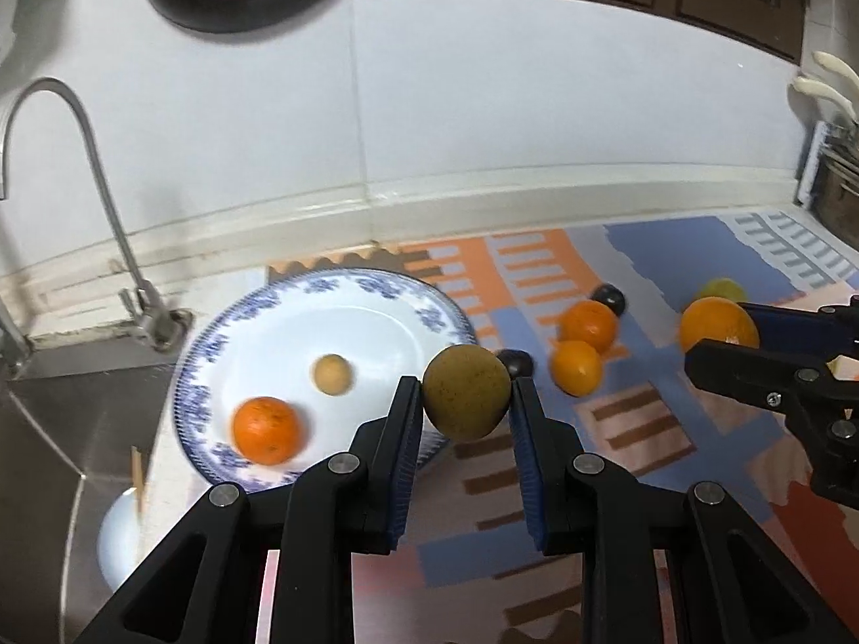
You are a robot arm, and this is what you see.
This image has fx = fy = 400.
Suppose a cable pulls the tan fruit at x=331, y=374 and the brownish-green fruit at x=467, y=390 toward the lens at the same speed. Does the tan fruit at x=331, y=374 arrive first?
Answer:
No
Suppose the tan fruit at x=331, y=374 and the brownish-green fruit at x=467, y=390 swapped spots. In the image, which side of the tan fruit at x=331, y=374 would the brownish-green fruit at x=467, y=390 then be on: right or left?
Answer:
Left
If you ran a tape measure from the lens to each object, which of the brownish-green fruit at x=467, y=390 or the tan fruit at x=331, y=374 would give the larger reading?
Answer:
The tan fruit
